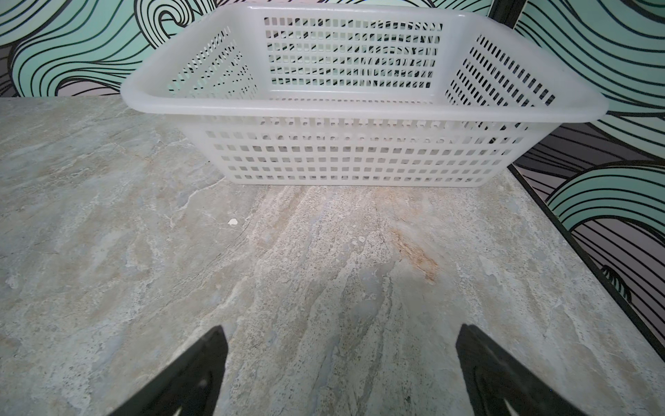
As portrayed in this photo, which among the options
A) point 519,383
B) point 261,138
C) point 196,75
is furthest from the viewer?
point 196,75

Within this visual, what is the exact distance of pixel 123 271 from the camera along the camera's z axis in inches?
7.31

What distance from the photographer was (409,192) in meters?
0.251

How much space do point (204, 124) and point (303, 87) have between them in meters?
0.224

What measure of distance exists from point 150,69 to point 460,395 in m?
0.305

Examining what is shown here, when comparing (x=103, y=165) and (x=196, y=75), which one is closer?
(x=196, y=75)

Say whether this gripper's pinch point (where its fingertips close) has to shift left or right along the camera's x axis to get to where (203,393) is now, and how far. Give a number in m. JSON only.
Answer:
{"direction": "left", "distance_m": 0.047}

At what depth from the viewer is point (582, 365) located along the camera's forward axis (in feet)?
0.520

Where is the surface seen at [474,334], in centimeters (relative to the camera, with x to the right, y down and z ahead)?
(5.0, 4.5, 8.6)

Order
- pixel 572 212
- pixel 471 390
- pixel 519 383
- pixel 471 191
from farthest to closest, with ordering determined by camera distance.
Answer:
1. pixel 572 212
2. pixel 471 191
3. pixel 471 390
4. pixel 519 383

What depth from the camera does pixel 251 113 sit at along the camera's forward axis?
151mm

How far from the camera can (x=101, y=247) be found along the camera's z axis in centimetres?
19.8

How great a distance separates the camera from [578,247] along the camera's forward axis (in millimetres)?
220

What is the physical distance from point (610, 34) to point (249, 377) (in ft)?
1.445

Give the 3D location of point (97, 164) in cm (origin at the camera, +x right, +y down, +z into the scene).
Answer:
(-27.1, -4.2, 25.9)

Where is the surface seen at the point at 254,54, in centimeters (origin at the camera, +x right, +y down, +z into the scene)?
(-11.9, -19.7, 32.5)

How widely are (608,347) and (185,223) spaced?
1.142ft

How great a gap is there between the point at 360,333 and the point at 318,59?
1.097 feet

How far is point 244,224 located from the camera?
0.218 metres

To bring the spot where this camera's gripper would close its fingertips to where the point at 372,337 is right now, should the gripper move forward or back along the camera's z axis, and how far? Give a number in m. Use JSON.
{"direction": "forward", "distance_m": 0.070}

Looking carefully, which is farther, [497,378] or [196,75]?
[196,75]

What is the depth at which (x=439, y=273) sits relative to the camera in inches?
7.71

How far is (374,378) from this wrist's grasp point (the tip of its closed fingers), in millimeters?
80

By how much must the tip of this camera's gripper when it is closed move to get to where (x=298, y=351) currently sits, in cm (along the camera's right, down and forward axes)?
(-2.7, 4.2, 6.2)

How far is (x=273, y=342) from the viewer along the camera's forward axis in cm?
15.9

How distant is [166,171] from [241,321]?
188mm

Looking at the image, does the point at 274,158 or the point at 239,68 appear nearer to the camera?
the point at 274,158
